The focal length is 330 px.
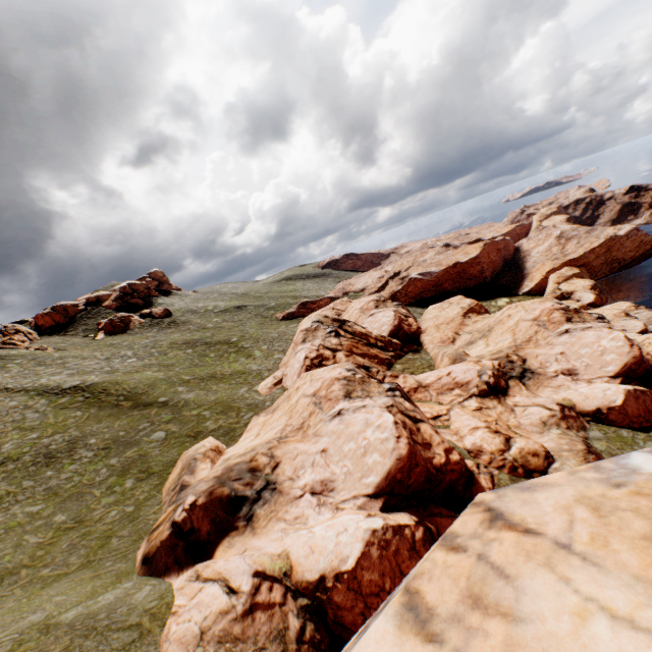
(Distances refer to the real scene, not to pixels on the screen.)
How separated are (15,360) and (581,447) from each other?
63936mm

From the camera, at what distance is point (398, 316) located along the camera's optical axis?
1939 inches

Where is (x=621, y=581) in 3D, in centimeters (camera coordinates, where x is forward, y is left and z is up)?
(220, -200, -172)

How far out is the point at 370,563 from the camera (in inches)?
546

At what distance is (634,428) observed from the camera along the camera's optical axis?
25406mm

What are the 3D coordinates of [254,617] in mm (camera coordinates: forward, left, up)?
(12883, 2838, -11534)

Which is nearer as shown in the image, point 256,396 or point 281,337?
point 256,396

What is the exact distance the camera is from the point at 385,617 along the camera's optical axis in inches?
108

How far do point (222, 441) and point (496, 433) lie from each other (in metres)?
22.5

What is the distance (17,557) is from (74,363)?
111ft

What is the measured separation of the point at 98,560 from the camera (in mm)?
17578

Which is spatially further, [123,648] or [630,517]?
[123,648]

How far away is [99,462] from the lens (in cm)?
2612

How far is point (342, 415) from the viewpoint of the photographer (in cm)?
2256

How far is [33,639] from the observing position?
12148mm

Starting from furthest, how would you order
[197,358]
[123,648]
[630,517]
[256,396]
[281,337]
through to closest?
[281,337]
[197,358]
[256,396]
[123,648]
[630,517]

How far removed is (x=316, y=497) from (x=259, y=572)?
188 inches

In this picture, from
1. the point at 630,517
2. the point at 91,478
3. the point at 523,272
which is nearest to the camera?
the point at 630,517

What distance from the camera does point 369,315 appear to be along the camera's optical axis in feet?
172

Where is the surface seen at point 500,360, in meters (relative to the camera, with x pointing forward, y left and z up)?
(34.34, -18.41, -3.60)

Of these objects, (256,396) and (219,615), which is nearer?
(219,615)

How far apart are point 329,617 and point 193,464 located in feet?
43.6

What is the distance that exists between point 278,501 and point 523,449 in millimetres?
17458
